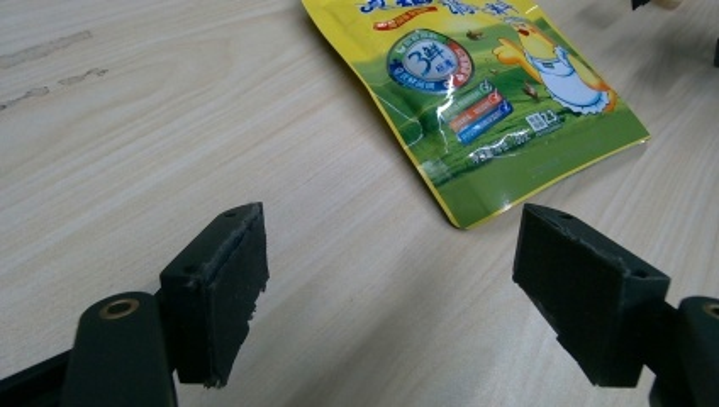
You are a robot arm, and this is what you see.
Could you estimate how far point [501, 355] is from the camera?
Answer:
about 5.2 inches
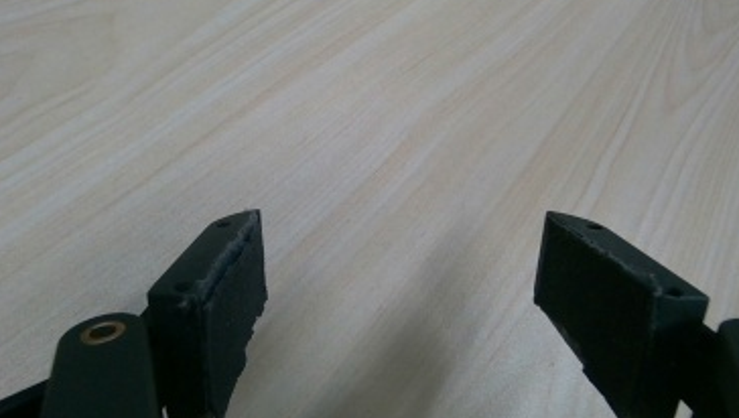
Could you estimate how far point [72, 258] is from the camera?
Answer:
about 4.5 inches
